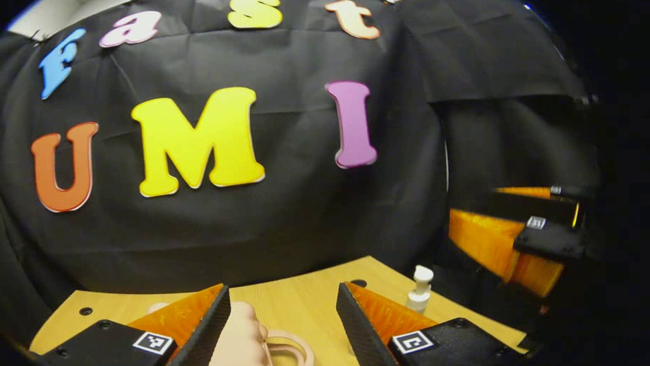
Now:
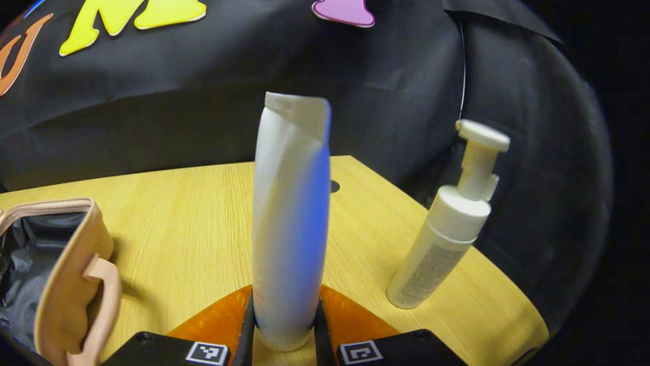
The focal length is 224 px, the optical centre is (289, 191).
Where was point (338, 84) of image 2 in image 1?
[356, 210]
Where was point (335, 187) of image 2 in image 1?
[364, 284]
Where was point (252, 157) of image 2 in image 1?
[307, 271]
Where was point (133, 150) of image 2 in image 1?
[221, 271]
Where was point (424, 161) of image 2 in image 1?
[421, 247]
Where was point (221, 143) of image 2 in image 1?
[287, 264]
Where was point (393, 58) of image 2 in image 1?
[389, 182]
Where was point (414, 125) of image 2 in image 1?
[411, 224]
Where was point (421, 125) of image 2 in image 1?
[417, 222]
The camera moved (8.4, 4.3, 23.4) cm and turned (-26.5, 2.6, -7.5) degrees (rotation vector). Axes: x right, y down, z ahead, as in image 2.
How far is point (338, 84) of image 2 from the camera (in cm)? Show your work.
In image 1: (356, 210)
Lens distortion: too large to triangulate
Depth ≈ 40.1 cm
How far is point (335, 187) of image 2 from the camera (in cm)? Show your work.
In image 1: (364, 284)
Lens distortion: too large to triangulate
Depth ≈ 36.9 cm
